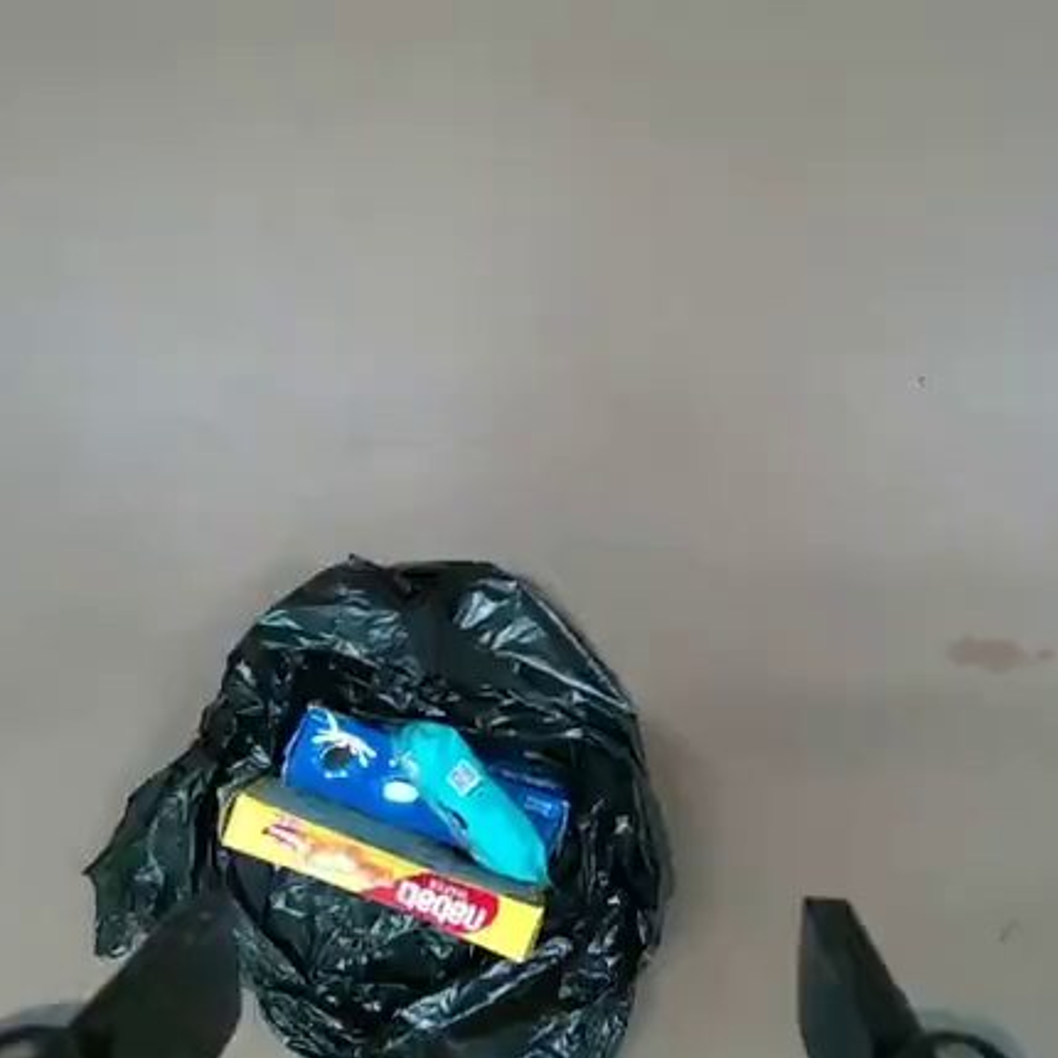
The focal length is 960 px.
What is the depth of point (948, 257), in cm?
61.8
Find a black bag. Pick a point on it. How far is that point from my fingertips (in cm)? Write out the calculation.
Where the fingertips would meet: pixel (524, 914), depth ≈ 15.6 cm
Black bag: pixel (463, 1034), depth ≈ 64.9 cm
Forward = object depth - fingertip depth = 64.9 - 15.6 = 49.3 cm
Right of the fingertips ≈ -6.8 cm
Down from the fingertips ≈ 24.3 cm
Straight-line distance = √(forward² + right² + down²) = √(49.3² + (-6.8)² + 24.3²) = 55.4 cm
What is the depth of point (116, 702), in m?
0.655
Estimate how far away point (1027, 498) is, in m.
0.641
